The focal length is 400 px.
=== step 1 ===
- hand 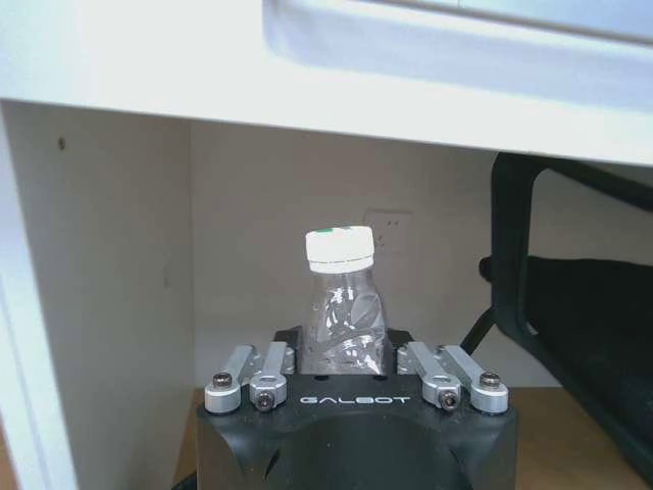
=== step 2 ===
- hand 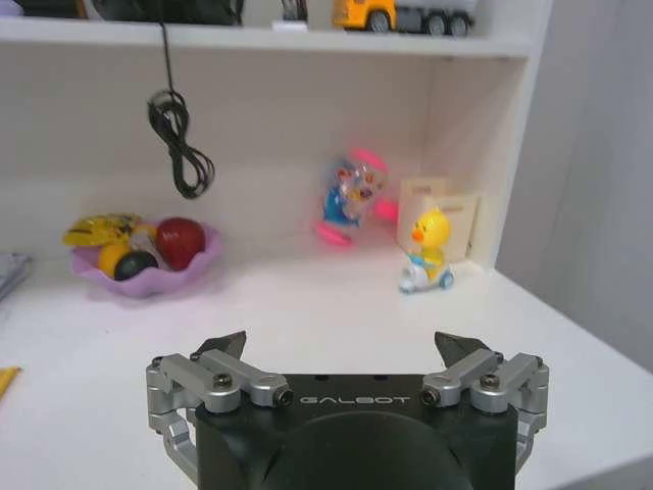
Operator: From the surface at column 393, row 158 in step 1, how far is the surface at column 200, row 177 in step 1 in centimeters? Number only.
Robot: 31.9
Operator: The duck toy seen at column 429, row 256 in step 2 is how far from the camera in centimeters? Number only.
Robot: 58.6
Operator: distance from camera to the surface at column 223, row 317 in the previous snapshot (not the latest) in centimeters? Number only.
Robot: 71.8
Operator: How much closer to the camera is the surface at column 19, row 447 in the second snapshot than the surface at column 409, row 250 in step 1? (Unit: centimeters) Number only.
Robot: 38.7
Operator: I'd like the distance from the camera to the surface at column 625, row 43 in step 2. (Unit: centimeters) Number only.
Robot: 80.9
